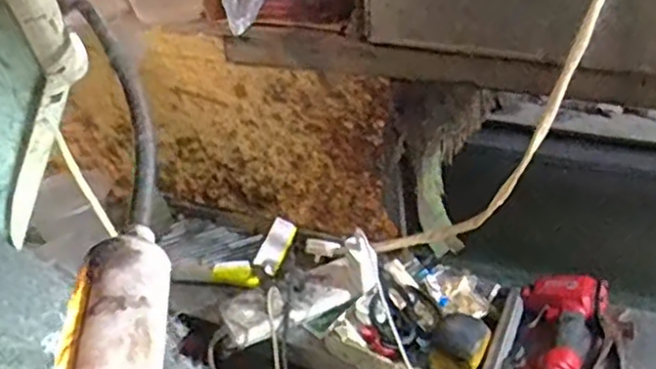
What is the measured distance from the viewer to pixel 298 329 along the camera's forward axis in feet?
3.311

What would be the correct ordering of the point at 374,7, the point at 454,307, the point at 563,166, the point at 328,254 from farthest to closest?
1. the point at 563,166
2. the point at 328,254
3. the point at 454,307
4. the point at 374,7

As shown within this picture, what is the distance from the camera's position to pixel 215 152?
115.6 cm

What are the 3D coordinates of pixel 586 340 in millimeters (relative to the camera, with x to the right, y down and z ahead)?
(347, 210, 898)

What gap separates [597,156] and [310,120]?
2.074ft

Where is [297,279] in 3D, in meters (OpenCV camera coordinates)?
(-0.046, 0.145, 1.051)

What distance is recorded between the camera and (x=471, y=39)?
33.82 inches

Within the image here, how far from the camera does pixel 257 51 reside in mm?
1000

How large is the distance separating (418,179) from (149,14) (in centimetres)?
48.5

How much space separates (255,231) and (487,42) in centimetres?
55.9

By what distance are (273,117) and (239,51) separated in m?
0.109

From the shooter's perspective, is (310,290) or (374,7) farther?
(310,290)

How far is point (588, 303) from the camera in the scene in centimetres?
93.2

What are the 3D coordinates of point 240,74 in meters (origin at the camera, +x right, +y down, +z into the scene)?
(-0.127, -0.161, 1.038)

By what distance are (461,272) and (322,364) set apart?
267 millimetres

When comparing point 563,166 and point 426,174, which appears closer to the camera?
point 426,174

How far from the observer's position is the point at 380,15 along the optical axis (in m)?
0.890

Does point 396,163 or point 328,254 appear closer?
point 396,163

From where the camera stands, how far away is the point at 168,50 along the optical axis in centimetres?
107.1

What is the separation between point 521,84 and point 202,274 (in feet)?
1.930

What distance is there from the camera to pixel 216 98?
1.088 m

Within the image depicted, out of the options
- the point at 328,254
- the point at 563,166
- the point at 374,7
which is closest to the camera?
the point at 374,7

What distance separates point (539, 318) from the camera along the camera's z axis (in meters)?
0.949
